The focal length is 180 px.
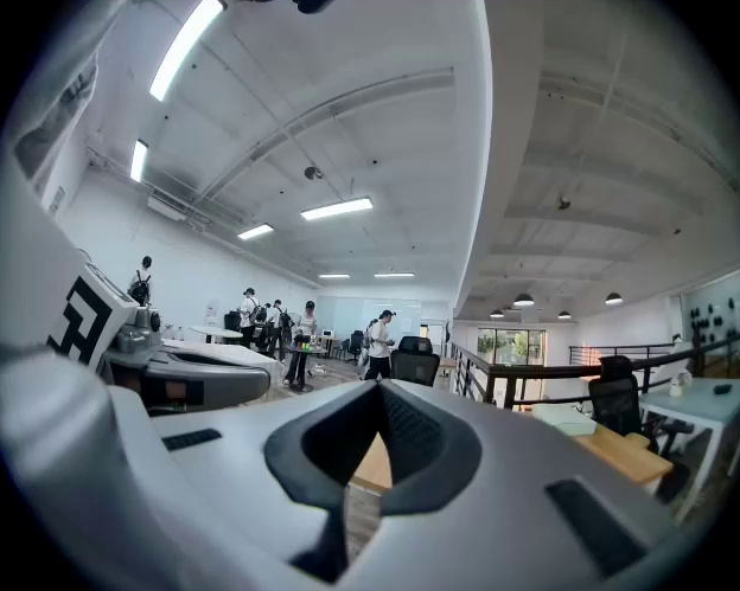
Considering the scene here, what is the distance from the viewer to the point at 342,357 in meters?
6.06

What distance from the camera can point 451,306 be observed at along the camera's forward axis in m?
5.41

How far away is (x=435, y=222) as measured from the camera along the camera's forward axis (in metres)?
3.66

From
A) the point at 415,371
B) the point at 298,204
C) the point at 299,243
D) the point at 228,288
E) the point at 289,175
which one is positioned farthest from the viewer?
the point at 299,243

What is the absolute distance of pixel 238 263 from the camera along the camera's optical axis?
15.254 ft

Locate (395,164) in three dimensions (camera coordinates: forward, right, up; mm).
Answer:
(2353, 372, 2033)

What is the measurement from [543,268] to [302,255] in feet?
26.49

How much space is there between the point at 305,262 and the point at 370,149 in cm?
504.6

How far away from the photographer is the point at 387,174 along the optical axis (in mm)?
2597

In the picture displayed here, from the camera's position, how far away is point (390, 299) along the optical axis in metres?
6.13

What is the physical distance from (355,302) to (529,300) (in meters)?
5.36

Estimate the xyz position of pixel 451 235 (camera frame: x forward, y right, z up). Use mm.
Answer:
(4024, 2004, 1506)

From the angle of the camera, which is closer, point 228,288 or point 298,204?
point 298,204

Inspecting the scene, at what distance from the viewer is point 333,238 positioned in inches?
196.35

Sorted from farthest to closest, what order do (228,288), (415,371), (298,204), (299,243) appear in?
(299,243)
(228,288)
(298,204)
(415,371)

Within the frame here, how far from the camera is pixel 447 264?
18.037 ft

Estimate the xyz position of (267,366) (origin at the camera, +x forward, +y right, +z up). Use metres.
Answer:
(1.486, -0.963, -0.663)

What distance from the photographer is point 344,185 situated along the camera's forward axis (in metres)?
2.95

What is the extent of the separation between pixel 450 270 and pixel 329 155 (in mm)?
4905

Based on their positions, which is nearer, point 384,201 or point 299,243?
point 384,201

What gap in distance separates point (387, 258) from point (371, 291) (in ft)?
4.38

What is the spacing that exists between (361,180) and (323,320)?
513.6 centimetres

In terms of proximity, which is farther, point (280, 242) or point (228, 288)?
point (280, 242)
